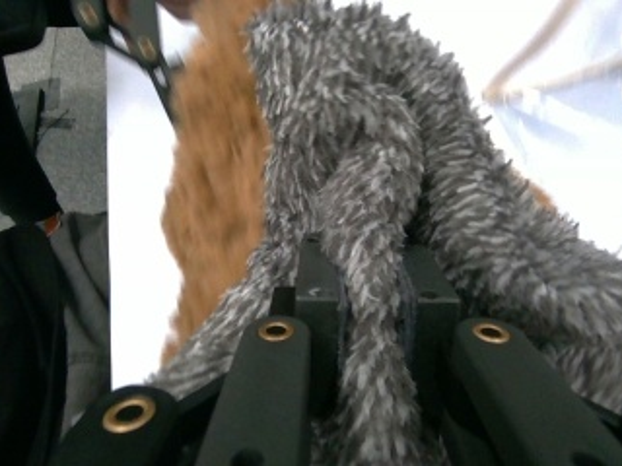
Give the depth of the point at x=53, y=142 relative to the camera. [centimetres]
Maybe 123.3 cm.
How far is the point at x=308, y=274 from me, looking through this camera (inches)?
Maybe 3.2 in.
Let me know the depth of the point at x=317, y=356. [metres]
Depth: 0.076 m.
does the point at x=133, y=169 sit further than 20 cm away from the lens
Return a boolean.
true
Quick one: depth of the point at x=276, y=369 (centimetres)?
It's 6.1 cm away.
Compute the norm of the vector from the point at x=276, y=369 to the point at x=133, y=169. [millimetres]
approx 272 mm
